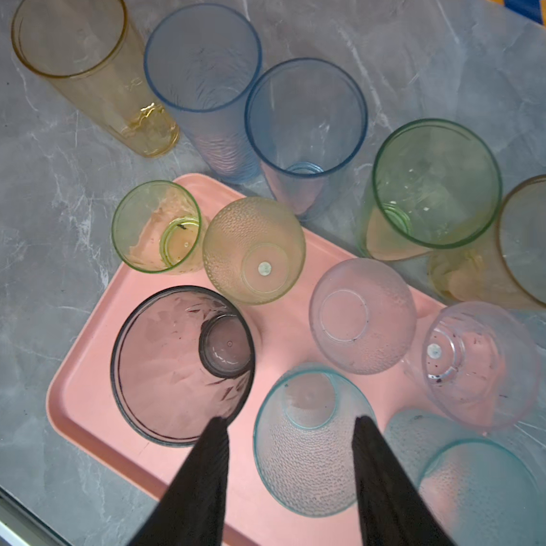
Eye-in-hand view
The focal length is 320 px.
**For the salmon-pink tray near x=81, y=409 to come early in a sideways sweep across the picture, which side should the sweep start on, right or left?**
left

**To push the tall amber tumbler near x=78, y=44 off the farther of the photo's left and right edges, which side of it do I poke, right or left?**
left

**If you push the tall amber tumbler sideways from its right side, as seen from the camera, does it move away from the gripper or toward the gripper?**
away from the gripper

